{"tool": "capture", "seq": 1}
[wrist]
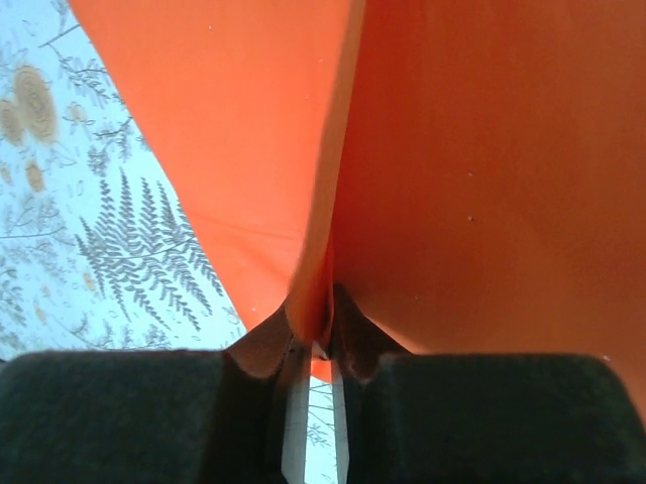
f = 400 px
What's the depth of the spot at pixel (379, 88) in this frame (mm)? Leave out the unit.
128
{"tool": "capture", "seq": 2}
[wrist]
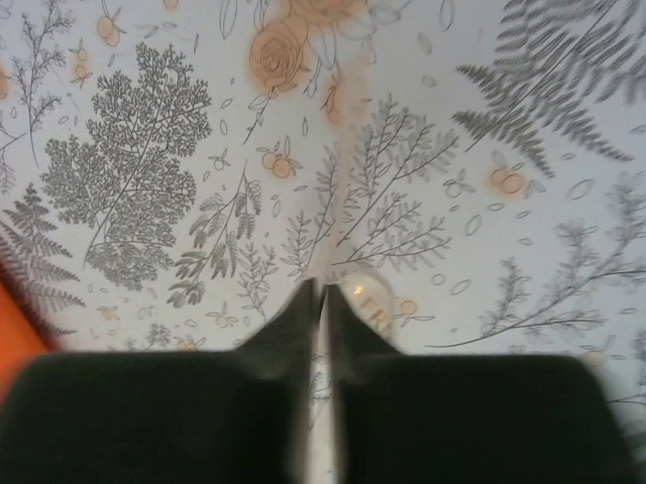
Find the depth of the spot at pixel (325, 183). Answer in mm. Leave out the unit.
200
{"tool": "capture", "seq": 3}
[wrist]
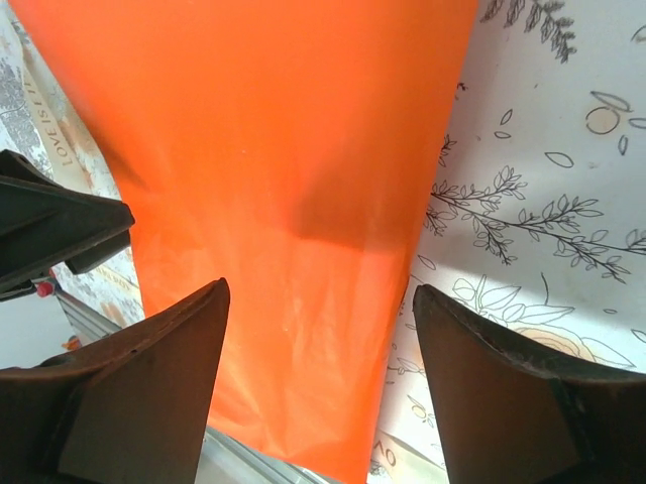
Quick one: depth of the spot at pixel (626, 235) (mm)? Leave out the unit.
113
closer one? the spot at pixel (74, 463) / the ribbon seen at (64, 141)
spot at pixel (74, 463)
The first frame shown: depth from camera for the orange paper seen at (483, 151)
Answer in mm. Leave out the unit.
119
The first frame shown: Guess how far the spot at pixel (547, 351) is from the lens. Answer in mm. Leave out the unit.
131
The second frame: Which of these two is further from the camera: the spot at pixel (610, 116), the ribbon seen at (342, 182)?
ribbon seen at (342, 182)
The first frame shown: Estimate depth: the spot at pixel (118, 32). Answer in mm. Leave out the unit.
183
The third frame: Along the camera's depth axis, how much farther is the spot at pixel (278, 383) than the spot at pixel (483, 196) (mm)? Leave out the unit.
98
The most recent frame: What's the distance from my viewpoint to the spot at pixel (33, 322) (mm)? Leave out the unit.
702
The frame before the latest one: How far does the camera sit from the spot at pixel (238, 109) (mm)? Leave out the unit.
200
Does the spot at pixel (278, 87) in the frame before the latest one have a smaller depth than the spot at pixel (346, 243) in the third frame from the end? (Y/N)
N
